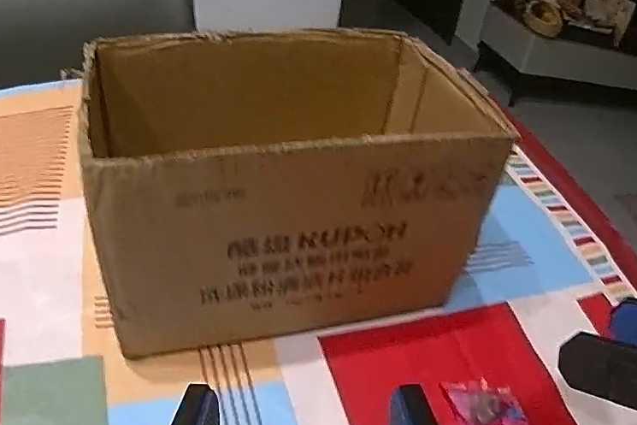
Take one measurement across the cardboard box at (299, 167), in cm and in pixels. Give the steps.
Actual size: about 20.3 cm
Opposite edges: (279, 32), (323, 325)
Size in pixels = sqrt((323 - 279)^2 + (325 - 32)^2) = 296 px
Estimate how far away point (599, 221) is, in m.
0.48
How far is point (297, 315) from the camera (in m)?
0.33
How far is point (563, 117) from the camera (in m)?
2.27
